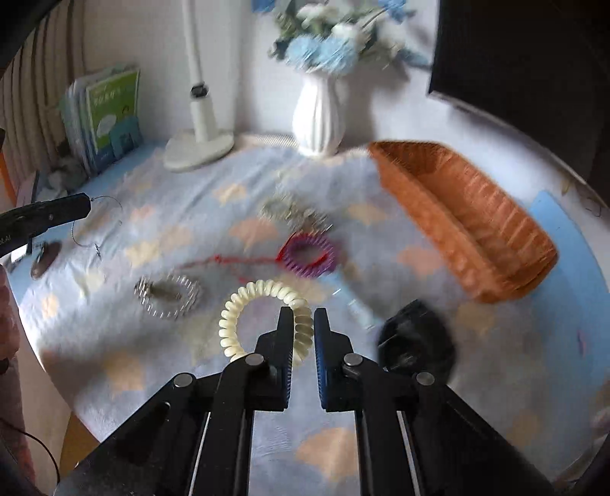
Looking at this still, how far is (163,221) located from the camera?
28.5 cm

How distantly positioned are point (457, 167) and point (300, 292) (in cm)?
34.5

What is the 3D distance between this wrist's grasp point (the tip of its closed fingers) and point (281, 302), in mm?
84

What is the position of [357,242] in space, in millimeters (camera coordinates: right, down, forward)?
(60, -13, 262)

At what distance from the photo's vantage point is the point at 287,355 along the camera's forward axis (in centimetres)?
8.3

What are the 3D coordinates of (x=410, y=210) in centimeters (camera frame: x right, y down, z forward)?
(14.0, -5.7, 28.2)

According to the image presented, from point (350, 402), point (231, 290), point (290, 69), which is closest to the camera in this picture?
point (350, 402)

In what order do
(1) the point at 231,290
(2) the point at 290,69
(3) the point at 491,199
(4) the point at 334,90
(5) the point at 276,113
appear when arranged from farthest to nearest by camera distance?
(5) the point at 276,113
(2) the point at 290,69
(4) the point at 334,90
(3) the point at 491,199
(1) the point at 231,290

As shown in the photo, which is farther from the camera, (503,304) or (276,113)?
(276,113)

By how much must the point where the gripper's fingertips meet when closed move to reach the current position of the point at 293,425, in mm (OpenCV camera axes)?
(-9, 88, 9)

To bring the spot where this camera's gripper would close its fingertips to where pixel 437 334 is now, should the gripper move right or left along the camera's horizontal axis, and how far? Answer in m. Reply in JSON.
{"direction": "right", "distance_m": 0.082}

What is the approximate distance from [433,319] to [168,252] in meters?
0.276

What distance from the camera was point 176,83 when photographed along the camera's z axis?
417 millimetres

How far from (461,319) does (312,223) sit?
203mm

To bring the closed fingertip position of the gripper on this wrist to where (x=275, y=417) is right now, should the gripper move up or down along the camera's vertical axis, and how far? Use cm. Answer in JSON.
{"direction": "down", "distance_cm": 8.4}

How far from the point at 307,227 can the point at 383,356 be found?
0.169 metres

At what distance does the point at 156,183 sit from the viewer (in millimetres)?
357

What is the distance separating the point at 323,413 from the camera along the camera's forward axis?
14.4cm

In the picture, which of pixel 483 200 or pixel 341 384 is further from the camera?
pixel 483 200

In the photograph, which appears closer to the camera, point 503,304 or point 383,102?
point 503,304

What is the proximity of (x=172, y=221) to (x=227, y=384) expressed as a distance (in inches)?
11.14

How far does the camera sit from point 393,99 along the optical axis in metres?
0.361

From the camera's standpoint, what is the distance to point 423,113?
360mm

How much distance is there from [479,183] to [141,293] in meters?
0.494

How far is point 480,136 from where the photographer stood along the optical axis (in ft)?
1.118

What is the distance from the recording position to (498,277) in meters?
0.147

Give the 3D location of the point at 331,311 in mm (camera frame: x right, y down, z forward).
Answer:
(24, 51, 205)
